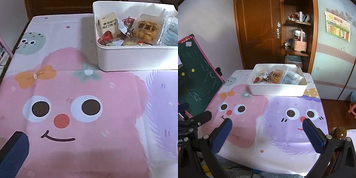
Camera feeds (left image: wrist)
* **true distance pixel (105, 152) to the white rectangular plastic bin at pixel (149, 58) (millimetres):** 239
* **true distance pixel (82, 31) to pixel (83, 150) (millimetres):** 386
* **Euclidean pixel (141, 175)–pixel (133, 105) (millimetres):** 155
* **depth at the white rectangular plastic bin at pixel (149, 58) (millimetres):** 403
* **proximity winner pixel (83, 150) vs pixel (82, 31):** pixel (83, 150)
* **pixel (105, 152) distance to camera (millimetres):** 320
